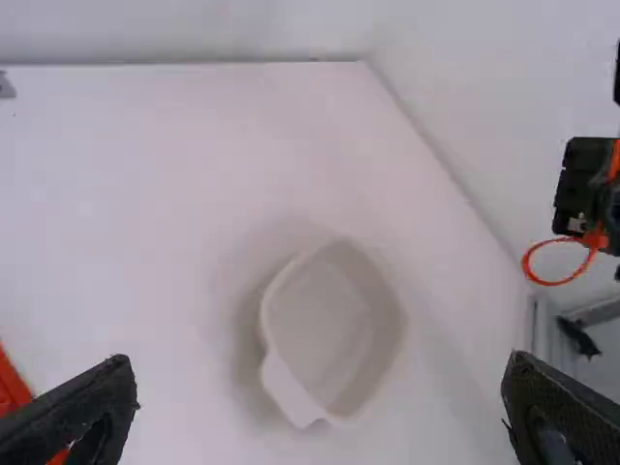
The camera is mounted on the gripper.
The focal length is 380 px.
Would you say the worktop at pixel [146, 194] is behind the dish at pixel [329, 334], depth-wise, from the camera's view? no
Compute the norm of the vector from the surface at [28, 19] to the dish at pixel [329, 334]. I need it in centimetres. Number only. 38.0
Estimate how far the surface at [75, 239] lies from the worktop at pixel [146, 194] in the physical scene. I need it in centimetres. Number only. 7.5
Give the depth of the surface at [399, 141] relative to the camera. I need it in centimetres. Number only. 79.4
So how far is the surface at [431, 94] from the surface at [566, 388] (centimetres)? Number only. 90.7
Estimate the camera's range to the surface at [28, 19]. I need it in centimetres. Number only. 30.5
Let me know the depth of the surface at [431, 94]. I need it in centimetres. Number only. 87.6
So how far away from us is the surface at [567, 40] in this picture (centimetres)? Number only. 72.0
